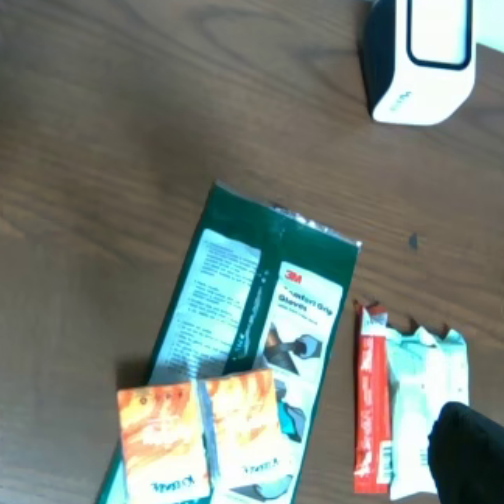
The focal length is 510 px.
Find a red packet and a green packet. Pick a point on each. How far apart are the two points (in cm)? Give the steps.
Red packet: at (374, 451), depth ≈ 39.6 cm
Green packet: at (252, 318), depth ≈ 40.2 cm
Difference across the image ≈ 14.2 cm
Depth difference = 40.2 − 39.6 = 0.6 cm
Total distance = √(difference across the image² + depth difference²) = √(14.2² + 0.6²) = 14.2 cm
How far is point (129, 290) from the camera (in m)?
0.39
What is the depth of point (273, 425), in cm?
35.0
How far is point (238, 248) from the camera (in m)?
0.42
